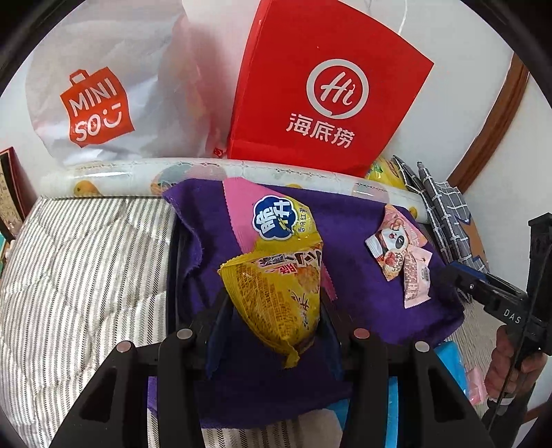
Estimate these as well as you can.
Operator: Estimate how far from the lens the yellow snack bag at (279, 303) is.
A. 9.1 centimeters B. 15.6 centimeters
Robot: A. 9.1 centimeters
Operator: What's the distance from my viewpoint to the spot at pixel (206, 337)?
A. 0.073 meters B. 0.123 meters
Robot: A. 0.073 meters
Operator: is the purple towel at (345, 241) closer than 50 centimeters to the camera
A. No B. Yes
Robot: B. Yes
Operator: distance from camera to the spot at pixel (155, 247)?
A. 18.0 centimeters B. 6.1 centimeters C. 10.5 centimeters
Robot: A. 18.0 centimeters
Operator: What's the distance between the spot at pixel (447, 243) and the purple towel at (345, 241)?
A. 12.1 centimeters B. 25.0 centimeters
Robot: B. 25.0 centimeters
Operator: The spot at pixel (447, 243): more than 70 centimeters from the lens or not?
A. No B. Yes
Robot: A. No
